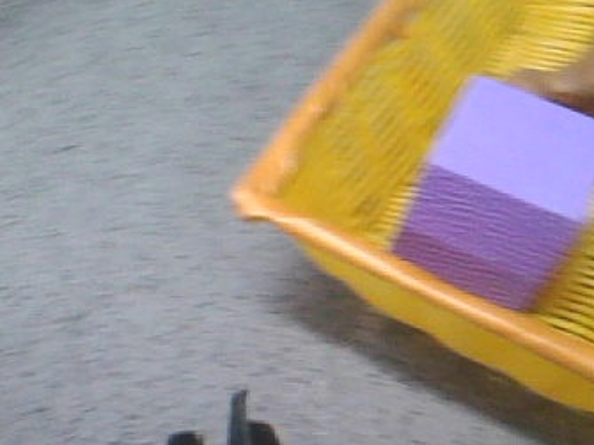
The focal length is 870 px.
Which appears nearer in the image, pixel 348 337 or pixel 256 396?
pixel 256 396

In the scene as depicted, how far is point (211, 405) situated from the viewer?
340mm

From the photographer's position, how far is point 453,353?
36.7 cm

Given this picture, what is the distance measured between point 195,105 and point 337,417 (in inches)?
7.40

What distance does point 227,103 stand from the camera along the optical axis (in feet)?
1.49

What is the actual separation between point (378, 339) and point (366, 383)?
0.02 m

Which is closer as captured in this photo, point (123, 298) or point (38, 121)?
point (123, 298)

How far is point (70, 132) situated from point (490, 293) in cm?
21.6

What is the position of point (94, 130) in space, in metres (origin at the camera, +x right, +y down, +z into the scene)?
(-0.101, -0.046, 0.432)

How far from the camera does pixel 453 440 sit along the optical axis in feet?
1.12

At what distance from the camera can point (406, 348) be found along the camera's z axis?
36.7 centimetres

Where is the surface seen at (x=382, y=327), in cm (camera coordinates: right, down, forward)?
(3.6, 4.4, 37.2)

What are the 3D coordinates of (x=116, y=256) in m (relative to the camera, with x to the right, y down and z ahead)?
(-0.080, 0.015, 0.382)

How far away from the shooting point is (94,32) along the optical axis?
1.578 ft

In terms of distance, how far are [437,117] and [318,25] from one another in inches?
4.22

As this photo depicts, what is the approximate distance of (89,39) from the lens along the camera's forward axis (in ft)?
1.56

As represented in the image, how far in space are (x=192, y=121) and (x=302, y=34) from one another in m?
0.10

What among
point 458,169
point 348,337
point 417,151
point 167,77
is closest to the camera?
point 458,169

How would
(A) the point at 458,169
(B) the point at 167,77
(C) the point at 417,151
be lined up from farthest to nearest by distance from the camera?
1. (B) the point at 167,77
2. (C) the point at 417,151
3. (A) the point at 458,169

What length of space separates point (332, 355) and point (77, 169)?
15.4cm

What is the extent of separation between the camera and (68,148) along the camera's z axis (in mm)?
423

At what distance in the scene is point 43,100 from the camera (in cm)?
44.2

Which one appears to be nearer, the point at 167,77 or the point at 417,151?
the point at 417,151
